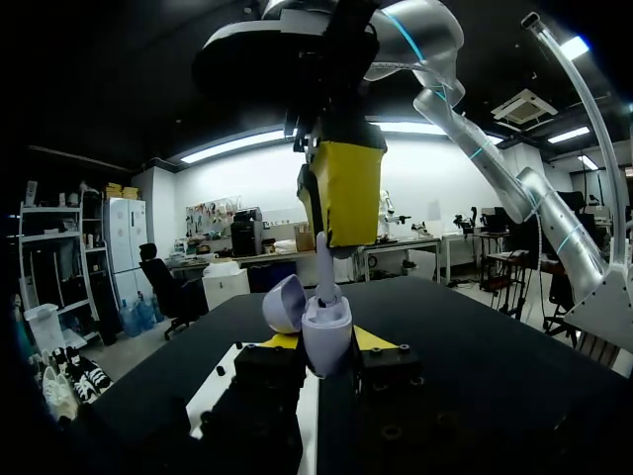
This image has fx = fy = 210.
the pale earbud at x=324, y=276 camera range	0.090 m
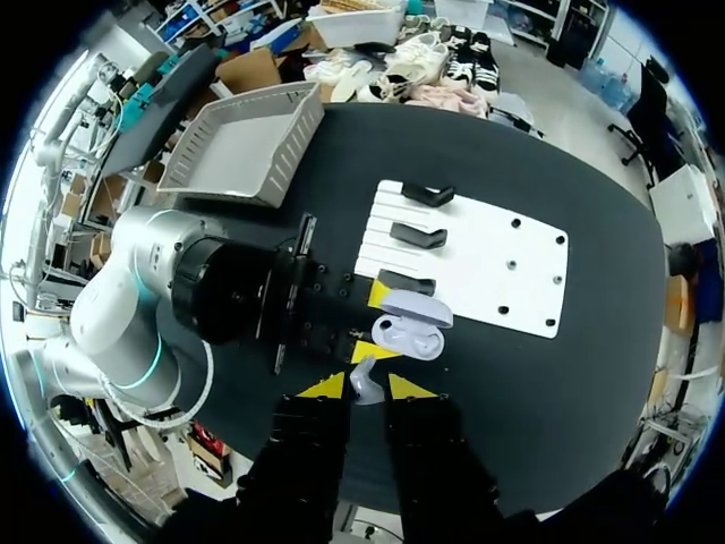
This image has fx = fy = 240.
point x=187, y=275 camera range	0.109 m
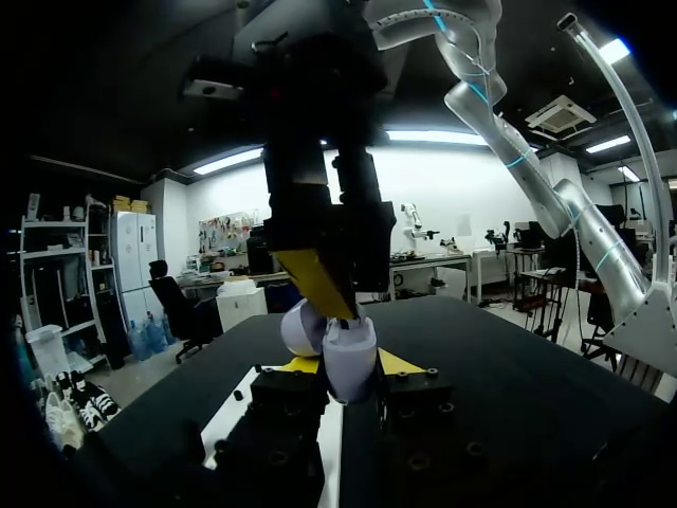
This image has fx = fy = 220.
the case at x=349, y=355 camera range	0.095 m
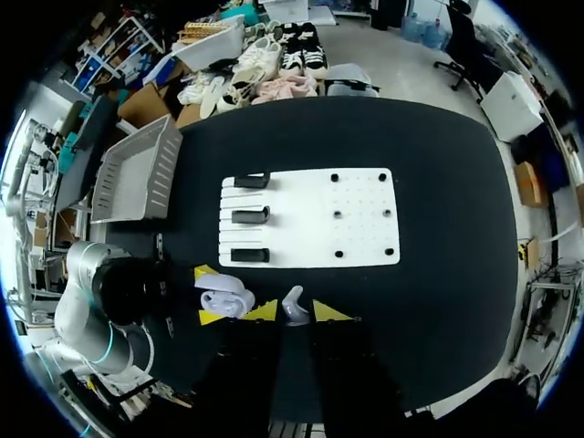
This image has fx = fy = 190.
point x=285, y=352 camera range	0.286 m
